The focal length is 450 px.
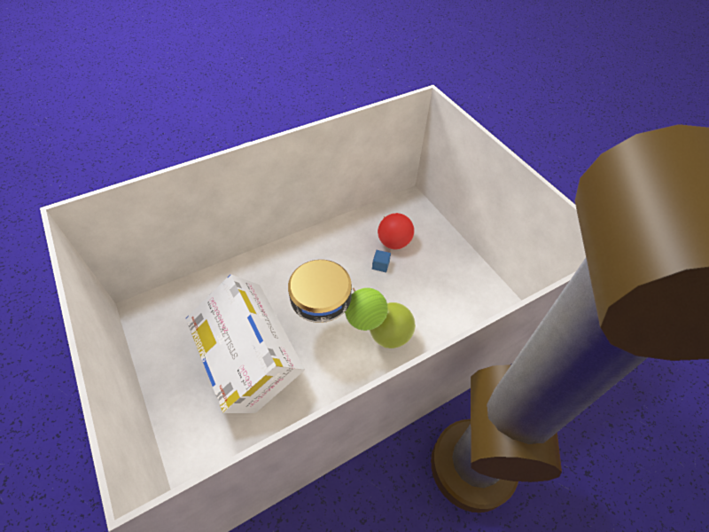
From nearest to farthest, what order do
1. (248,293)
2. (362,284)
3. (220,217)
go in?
(248,293), (220,217), (362,284)

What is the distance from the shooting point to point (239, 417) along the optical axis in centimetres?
62.5

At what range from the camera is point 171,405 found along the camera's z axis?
24.91 inches

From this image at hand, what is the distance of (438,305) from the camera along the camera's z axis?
2.440 feet

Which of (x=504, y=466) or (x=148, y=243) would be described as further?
(x=148, y=243)

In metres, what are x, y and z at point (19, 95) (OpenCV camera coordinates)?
(-0.801, -0.408, 1.078)

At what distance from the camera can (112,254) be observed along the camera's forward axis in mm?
659

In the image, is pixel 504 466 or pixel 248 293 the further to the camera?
pixel 248 293

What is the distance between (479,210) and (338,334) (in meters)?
0.315

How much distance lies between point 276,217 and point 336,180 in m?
0.122

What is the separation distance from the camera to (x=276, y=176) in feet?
2.331

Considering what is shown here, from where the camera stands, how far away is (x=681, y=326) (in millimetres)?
210

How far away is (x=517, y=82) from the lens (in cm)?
116.6

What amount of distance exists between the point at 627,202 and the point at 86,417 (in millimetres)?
450

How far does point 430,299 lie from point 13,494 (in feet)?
2.058

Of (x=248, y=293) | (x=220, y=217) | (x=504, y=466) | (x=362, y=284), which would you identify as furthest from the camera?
(x=362, y=284)

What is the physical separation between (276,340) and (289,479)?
173 millimetres

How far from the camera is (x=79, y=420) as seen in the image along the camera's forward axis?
2.034 feet

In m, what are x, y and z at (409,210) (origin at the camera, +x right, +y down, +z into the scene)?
(0.107, -0.107, 0.874)

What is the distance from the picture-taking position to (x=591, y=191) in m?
0.245

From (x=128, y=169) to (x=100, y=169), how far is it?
0.182 feet

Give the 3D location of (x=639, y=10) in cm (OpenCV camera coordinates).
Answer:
(91.1, -81.7, 143.9)
